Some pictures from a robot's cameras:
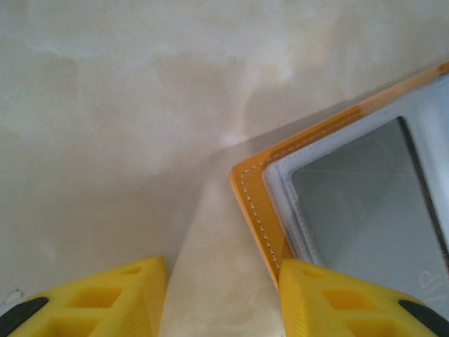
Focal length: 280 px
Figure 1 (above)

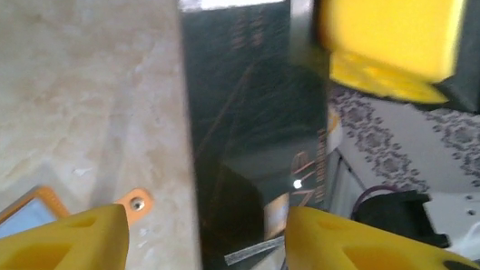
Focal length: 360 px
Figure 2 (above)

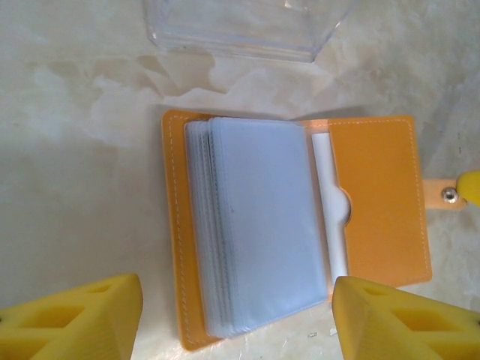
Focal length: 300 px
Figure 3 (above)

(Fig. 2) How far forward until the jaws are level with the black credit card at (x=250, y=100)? Estimated 1.4 cm.
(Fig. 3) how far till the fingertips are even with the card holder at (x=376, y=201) Looks like 8.2 cm.
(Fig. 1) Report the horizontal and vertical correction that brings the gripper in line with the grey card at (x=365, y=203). That's 5.3 cm to the right and 1.6 cm up.
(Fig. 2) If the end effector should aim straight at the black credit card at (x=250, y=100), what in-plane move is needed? Move the gripper 1.1 cm to the right and 2.9 cm up.
